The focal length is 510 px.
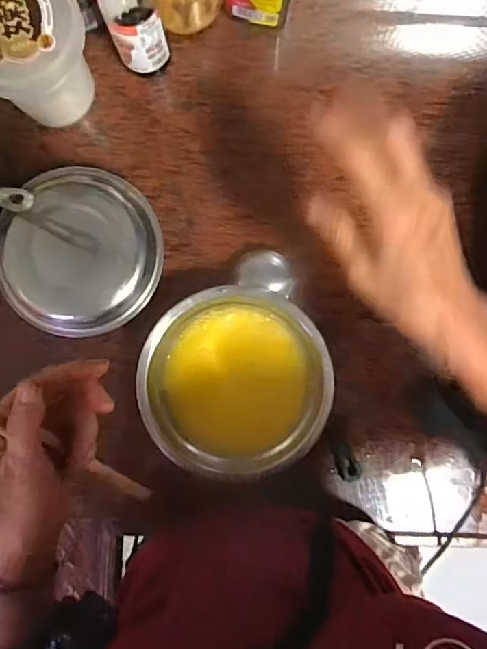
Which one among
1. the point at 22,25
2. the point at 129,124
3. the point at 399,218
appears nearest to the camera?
the point at 399,218

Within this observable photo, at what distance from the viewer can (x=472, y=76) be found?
52.2 centimetres

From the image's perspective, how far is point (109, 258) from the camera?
1.770 feet

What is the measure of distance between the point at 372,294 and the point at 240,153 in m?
0.276

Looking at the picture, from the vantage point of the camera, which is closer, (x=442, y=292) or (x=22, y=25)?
(x=442, y=292)

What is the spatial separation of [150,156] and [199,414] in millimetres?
266

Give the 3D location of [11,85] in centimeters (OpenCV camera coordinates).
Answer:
(-18.8, -19.4, 41.8)

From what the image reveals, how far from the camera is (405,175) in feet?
0.933

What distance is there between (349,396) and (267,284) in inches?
5.72

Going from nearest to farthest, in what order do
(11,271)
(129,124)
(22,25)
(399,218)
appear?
(399,218), (22,25), (11,271), (129,124)

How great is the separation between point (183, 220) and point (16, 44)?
200mm

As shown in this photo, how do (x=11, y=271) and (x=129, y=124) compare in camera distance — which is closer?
(x=11, y=271)

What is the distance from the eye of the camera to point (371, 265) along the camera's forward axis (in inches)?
11.85

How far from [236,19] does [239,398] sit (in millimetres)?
381

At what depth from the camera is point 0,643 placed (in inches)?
12.58

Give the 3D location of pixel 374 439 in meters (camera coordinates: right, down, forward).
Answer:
(0.135, 0.119, 0.522)

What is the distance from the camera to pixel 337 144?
28.2 cm

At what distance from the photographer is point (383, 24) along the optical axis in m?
0.530

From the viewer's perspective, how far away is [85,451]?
0.327 metres

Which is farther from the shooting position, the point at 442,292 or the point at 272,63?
the point at 272,63

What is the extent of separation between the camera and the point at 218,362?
49.0 centimetres

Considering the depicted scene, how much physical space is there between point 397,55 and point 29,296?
1.439 feet

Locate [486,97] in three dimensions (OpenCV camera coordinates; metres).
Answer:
(0.249, -0.232, 0.518)
